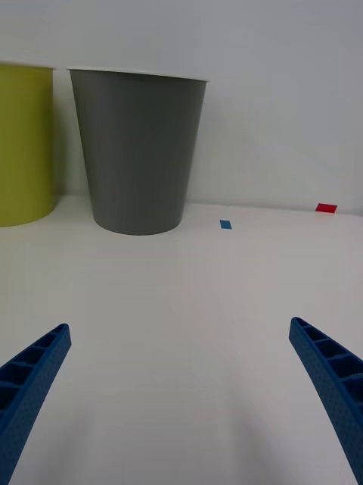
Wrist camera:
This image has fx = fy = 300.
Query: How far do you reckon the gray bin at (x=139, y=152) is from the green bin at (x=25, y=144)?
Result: Approx. 0.171 metres
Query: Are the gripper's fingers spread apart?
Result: Yes, the two fingers are spread apart.
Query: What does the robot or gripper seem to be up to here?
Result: Possibly approaching some containers
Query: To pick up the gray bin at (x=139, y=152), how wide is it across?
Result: Approx. 0.169 metres
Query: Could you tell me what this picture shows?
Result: A pair of blue gripper fingers reaches over a white surface toward a dark gray tapered container and a yellow-green one, with small blue and red marks near the wall.
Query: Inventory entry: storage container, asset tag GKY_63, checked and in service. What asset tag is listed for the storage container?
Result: The asset tag listed is GKY_63.
